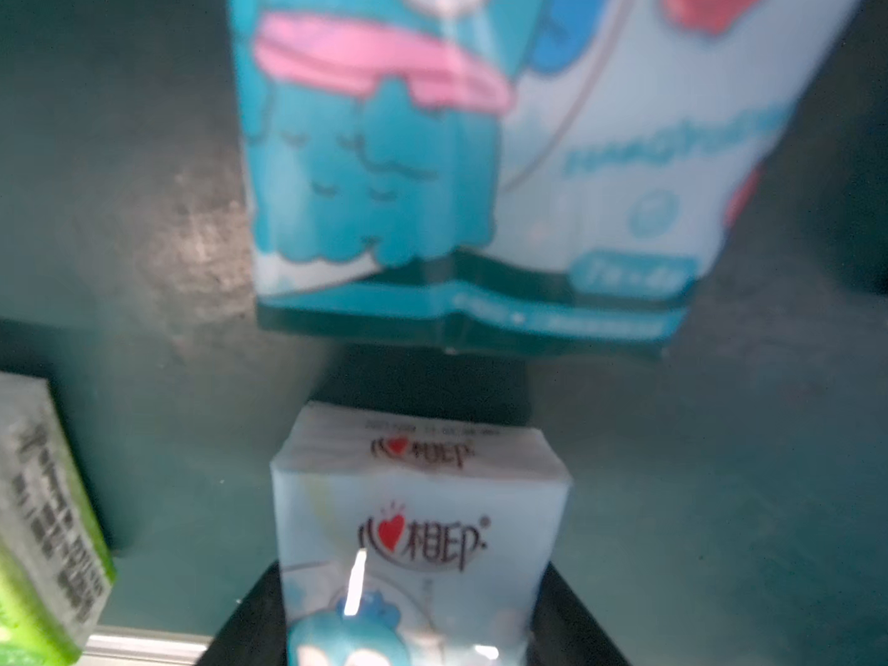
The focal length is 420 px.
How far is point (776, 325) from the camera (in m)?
0.080
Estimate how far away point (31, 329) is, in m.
0.083
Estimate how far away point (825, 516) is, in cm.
11.0
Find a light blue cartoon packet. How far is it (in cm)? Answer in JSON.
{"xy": [418, 509], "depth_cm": 7.1}
